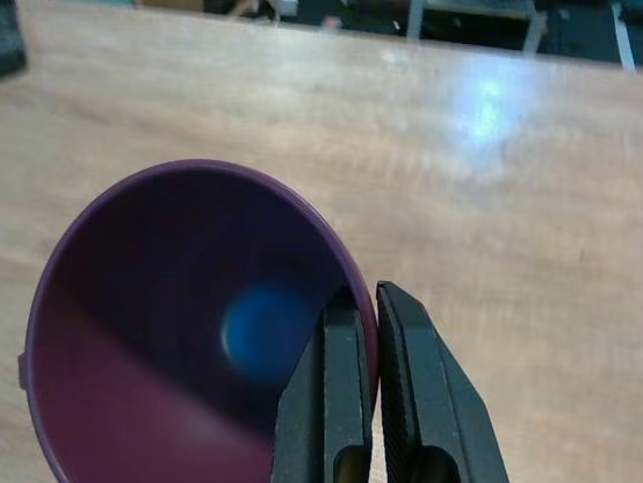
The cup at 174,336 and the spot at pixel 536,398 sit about eighteen centimetres from each other.
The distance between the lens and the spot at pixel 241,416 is fourteen centimetres.
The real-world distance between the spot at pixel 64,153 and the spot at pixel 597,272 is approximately forty centimetres.
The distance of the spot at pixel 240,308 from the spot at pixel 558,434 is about sixteen centimetres.
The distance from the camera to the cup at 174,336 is fourteen centimetres.
